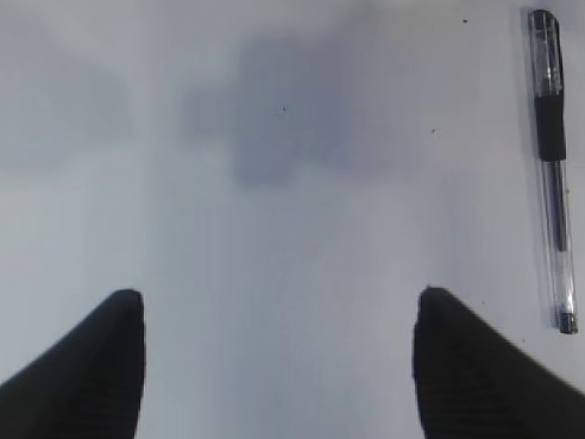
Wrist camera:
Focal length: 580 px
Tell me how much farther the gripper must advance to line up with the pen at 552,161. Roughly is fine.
6 in
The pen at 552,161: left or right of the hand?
right
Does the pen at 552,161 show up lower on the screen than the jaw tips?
no
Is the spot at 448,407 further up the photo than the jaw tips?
no
